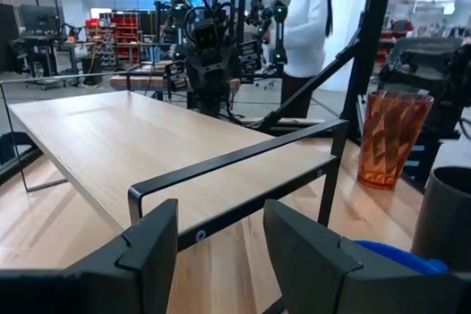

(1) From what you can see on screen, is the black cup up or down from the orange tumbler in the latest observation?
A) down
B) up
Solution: A
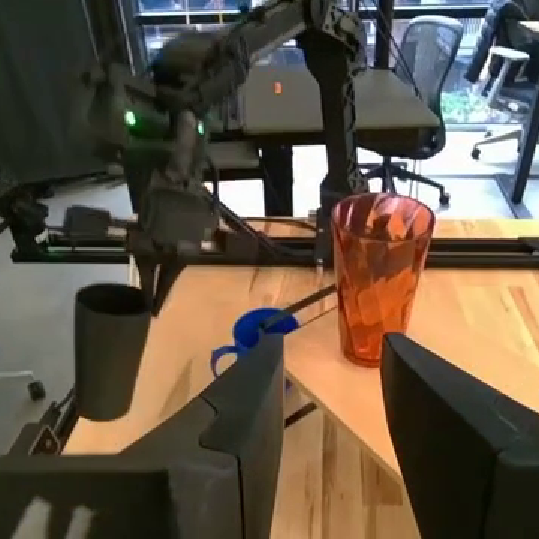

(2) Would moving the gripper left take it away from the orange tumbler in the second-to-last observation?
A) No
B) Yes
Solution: B
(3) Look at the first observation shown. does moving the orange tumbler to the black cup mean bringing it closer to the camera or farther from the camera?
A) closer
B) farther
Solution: A
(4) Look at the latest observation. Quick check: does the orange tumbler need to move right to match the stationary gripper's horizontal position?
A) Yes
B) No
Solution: B
